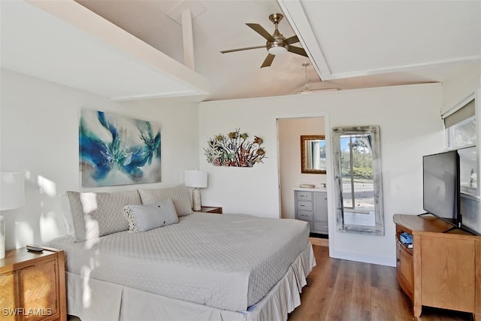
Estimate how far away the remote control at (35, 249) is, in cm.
236.7
